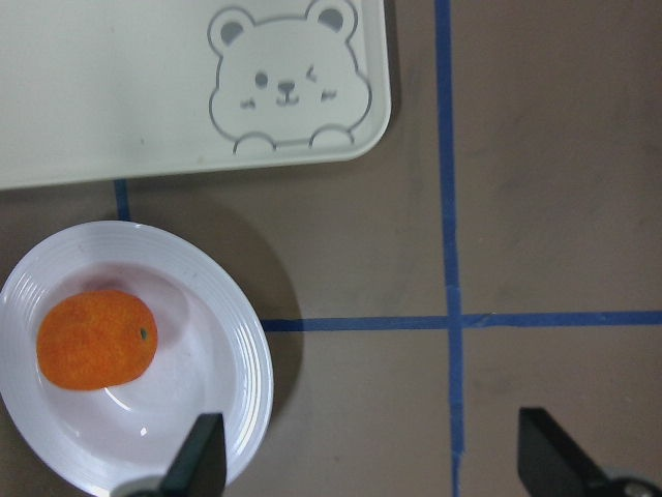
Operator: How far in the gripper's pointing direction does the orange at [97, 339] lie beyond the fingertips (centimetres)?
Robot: Estimated 15.7 cm.
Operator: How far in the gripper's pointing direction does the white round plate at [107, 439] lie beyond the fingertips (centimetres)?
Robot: Estimated 21.3 cm.
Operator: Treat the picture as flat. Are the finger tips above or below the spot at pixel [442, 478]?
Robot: The finger tips appear above the spot at pixel [442, 478] in the picture.
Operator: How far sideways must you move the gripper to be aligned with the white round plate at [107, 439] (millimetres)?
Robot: I'd say 194 mm to the left.
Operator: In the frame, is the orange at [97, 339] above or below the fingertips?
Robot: In the frame, the orange at [97, 339] is above the fingertips.
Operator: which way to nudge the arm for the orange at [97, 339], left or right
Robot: Going by the photo, left.
